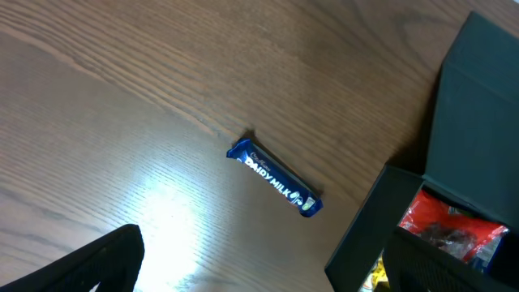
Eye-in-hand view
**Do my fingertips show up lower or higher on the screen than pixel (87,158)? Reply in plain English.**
In the frame, the fingertips appear lower than pixel (87,158).

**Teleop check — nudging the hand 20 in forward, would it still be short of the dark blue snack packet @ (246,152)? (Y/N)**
N

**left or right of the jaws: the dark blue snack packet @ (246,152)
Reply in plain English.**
The dark blue snack packet @ (246,152) is positioned to the gripper's left.

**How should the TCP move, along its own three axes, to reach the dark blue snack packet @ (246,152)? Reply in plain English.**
The fingertips will meet the dark blue snack packet @ (246,152) after a gripper-frame move of 0.7 in left, 3.2 in down and 8.9 in forward.

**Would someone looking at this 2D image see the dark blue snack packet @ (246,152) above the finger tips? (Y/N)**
Y.

